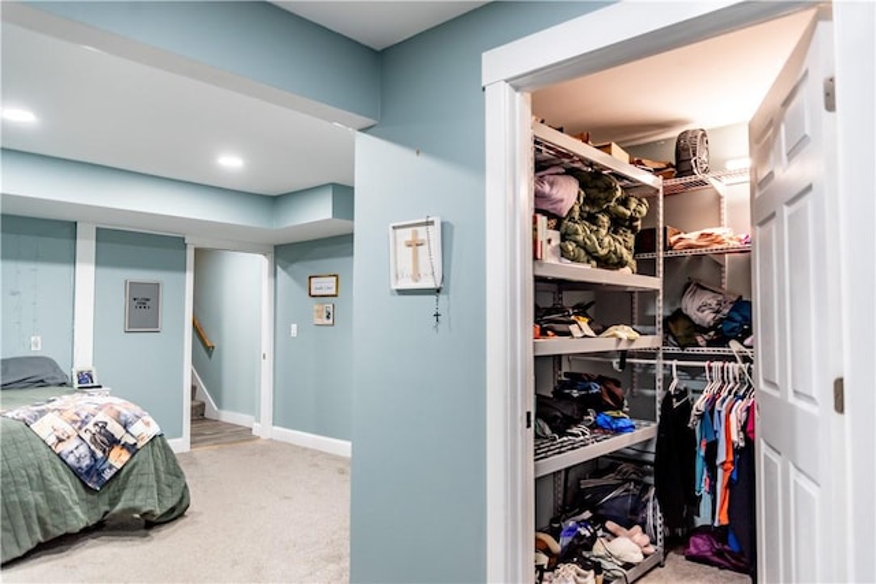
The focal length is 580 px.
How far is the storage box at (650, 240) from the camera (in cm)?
327.3
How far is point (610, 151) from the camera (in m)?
2.749
